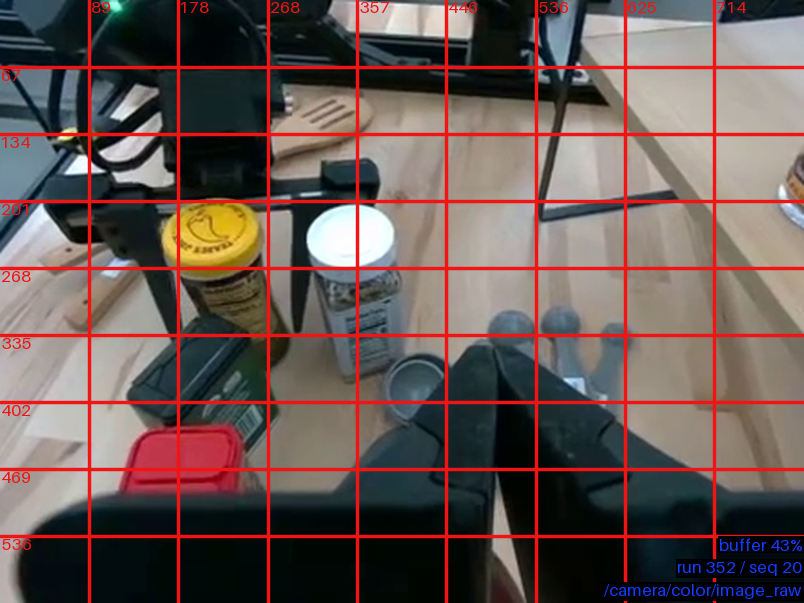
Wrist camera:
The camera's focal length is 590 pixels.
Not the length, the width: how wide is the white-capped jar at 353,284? The real width of the white-capped jar at 353,284 is roughly 0.045 m.
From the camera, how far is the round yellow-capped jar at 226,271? Along the camera's viewing axis, the round yellow-capped jar at 226,271 is 0.291 m out.
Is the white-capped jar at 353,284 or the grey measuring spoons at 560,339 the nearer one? Between the white-capped jar at 353,284 and the grey measuring spoons at 560,339, the one more in the foreground is the white-capped jar.
